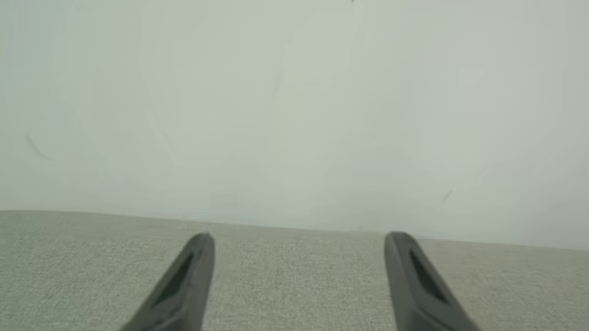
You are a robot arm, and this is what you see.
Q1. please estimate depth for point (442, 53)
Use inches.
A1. That's 21.8 inches.

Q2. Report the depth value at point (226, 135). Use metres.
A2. I'd say 0.565 metres.

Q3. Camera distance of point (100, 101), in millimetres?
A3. Point (100, 101) sits about 544 millimetres away.

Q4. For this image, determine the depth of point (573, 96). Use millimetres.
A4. About 579 millimetres from the camera.

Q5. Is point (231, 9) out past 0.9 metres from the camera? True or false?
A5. false

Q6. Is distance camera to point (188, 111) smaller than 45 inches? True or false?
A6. true

